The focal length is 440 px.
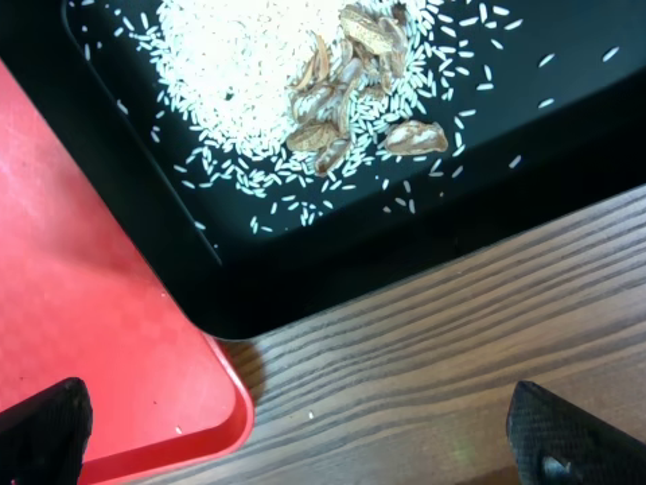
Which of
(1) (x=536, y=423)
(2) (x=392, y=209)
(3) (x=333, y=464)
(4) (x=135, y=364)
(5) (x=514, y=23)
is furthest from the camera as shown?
(3) (x=333, y=464)

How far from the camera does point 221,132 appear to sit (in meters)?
0.207

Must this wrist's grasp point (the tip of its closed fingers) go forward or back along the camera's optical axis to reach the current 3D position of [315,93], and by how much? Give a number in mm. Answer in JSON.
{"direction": "forward", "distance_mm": 98}

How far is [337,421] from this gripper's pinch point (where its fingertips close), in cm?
20.8

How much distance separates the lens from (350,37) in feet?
0.592

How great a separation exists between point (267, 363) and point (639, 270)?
20.7 cm

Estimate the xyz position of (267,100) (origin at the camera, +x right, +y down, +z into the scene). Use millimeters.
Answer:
(-26, -65, 197)

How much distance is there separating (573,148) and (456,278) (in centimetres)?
8.1

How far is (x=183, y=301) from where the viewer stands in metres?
0.208

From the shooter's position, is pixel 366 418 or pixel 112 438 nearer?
pixel 366 418

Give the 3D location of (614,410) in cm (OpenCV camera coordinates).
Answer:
(17.2, 9.9, 26.6)

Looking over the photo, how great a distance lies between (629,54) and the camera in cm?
18.4

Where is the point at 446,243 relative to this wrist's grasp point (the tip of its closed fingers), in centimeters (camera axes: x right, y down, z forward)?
(6.0, -3.4, 10.4)

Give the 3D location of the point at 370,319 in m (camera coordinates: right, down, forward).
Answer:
(0.027, 0.044, 0.250)

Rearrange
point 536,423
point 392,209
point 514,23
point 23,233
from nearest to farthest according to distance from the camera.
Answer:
1. point 536,423
2. point 514,23
3. point 392,209
4. point 23,233

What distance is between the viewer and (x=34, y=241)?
242 mm

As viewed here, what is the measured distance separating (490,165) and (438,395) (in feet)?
0.472

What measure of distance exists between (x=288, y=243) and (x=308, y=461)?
0.168 meters

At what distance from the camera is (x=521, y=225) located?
0.607ft

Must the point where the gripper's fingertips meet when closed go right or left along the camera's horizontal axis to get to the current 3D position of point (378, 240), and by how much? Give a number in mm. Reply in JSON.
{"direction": "right", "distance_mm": 33}

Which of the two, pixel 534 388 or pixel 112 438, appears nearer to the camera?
pixel 534 388

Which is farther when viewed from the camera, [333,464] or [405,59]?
[333,464]

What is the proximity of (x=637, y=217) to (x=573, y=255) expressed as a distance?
32 mm

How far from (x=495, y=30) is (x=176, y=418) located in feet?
0.952

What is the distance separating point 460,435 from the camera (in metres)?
0.283

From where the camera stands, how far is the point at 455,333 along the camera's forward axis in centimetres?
25.0

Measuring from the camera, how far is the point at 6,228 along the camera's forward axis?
0.239 metres
